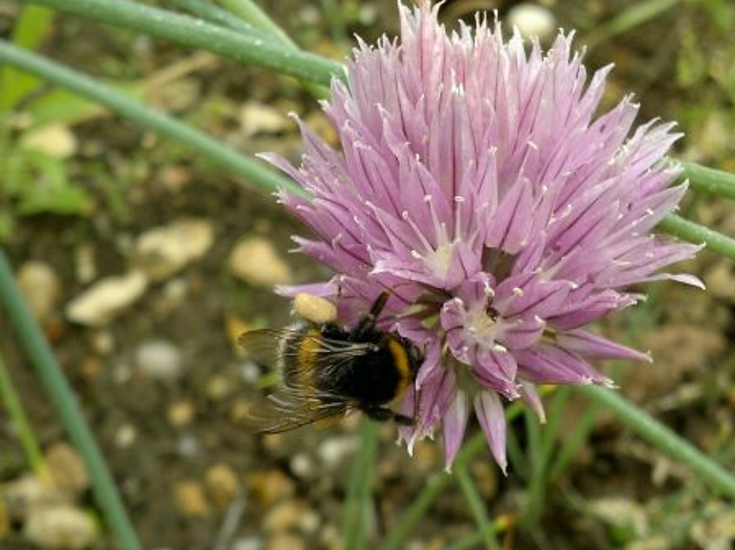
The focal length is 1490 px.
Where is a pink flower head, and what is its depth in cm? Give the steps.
Position in the image: (485, 215)
Edge pixels: (410, 9), (541, 414)
Size in pixels = sqrt((541 - 410)**2 + (414 - 9)**2) = 426 px
Real size ~ 3.7 cm
Distance = focal length * real size / size in pixels = 1490 * 3.7 / 426 = 12.9 cm
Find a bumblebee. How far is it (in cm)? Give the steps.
Position in the image: (331, 372)
Edge pixels: (251, 410), (421, 359)
Size in pixels = sqrt((421 - 251)**2 + (410 - 359)**2) = 177 px
Real size ~ 1.6 cm
Distance = focal length * real size / size in pixels = 1490 * 1.6 / 177 = 13.5 cm
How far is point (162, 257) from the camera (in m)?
0.24
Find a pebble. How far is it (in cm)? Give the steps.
Position in the image: (107, 300)
Edge pixels: (69, 320), (146, 279)
Size in pixels = sqrt((146 - 69)**2 + (320 - 279)**2) = 87 px
Real size ~ 1.4 cm
Distance = focal length * real size / size in pixels = 1490 * 1.4 / 87 = 24.0 cm
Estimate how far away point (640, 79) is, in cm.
27.0
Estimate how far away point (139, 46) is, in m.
0.26
